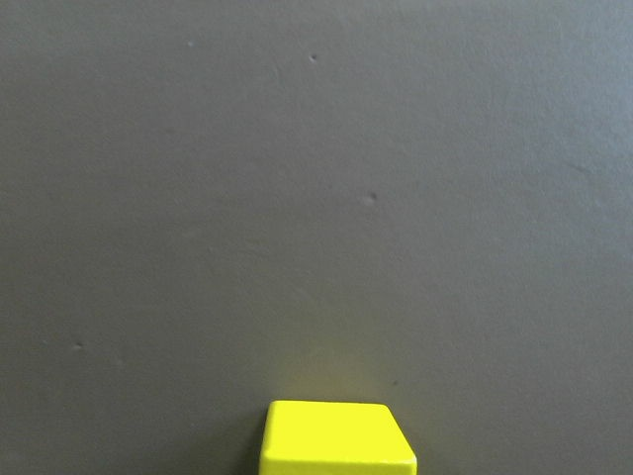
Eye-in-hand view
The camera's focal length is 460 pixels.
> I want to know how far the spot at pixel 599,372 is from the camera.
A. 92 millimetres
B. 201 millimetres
B
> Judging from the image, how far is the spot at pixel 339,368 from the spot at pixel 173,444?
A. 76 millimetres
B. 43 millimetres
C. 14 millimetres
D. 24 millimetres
A
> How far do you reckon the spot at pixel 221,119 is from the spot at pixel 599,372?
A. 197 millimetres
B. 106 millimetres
A
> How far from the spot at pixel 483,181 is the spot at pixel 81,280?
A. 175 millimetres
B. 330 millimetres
A
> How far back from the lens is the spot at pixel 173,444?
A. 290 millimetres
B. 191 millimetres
B
